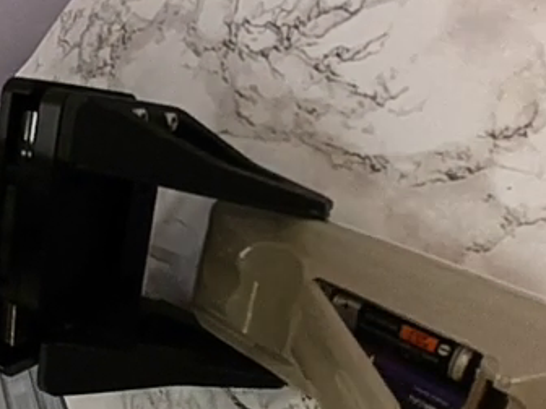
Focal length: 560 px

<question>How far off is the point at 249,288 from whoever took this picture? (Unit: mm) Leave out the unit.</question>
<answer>166</answer>
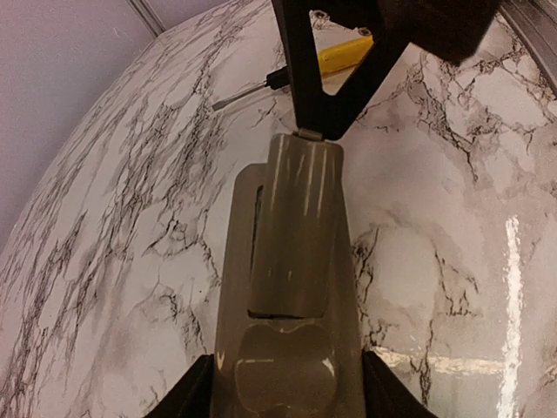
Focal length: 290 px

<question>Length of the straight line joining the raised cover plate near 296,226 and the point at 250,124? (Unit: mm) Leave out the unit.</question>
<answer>138</answer>
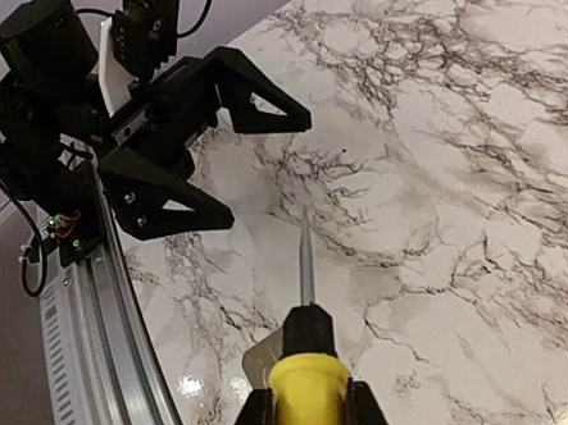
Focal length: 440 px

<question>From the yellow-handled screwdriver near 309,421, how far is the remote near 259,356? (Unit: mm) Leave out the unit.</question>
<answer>218</answer>
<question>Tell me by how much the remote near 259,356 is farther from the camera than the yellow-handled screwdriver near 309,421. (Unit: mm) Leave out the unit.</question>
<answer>209</answer>
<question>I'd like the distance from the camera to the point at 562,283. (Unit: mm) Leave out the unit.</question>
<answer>235</answer>
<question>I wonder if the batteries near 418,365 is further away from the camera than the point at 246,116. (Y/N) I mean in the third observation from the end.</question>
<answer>N</answer>
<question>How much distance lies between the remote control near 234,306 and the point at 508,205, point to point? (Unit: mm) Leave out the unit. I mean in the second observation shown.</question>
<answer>118</answer>
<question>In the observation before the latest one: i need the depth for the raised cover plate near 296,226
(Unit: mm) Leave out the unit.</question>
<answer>88</answer>
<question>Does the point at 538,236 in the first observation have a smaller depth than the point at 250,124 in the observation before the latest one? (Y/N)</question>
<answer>Y</answer>
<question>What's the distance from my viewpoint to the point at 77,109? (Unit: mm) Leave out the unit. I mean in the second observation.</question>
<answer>511</answer>
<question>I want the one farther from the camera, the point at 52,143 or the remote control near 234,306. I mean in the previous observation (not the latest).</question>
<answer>point at 52,143</answer>
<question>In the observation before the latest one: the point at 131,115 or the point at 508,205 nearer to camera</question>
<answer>point at 508,205</answer>
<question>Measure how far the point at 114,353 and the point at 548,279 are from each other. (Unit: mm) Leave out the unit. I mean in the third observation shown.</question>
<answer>350</answer>
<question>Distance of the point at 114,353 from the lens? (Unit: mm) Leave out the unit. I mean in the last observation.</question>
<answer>365</answer>
